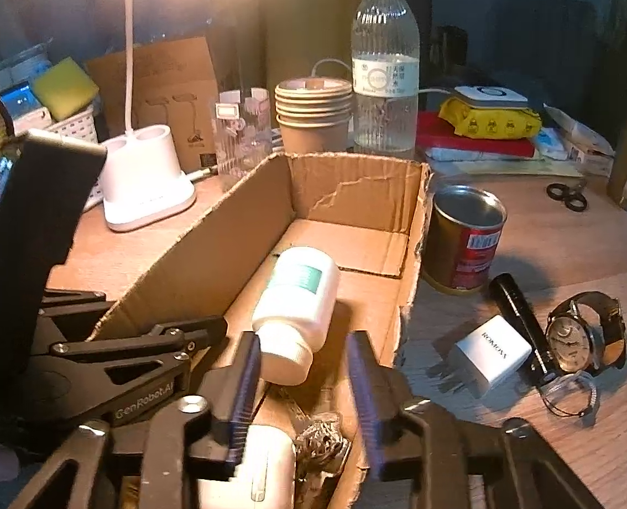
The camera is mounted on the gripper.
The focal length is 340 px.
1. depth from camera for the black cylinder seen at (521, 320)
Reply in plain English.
Along the camera's viewing axis, the black cylinder seen at (521, 320) is 0.193 m out.
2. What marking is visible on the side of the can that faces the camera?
A barcode is visible on the side of the can.
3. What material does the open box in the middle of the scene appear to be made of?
The open box appears to be made of brown cardboard.
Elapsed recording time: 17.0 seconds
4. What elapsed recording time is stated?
The stated elapsed recording time is 17.0 seconds.
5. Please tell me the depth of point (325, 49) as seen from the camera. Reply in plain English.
The estimated depth of point (325, 49) from the camera is 0.404 m.
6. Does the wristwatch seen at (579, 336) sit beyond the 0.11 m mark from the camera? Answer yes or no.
Yes.
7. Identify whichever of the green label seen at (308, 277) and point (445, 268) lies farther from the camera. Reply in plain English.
Seen from the camera, of the green label seen at (308, 277) and point (445, 268) the further one is point (445, 268).
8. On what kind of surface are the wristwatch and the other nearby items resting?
They are resting on a tabletop with a wood-grain appearance.
